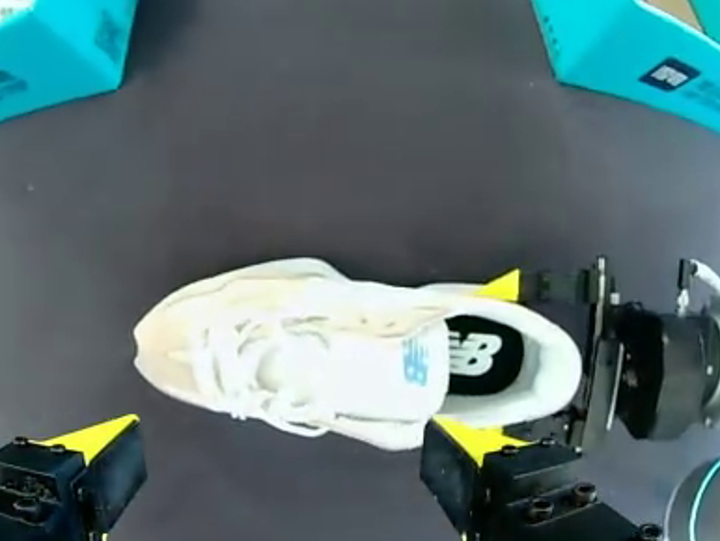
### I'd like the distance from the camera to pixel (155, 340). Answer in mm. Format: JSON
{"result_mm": 224}

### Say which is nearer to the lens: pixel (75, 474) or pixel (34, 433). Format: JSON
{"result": "pixel (75, 474)"}

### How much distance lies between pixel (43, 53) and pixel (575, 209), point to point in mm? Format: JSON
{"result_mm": 459}

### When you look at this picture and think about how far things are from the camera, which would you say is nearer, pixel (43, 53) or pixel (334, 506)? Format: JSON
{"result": "pixel (43, 53)"}

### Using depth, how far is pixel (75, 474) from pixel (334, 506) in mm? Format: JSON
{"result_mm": 281}

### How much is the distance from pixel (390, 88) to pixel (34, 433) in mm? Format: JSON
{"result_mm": 477}

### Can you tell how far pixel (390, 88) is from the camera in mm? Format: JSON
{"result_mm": 303}

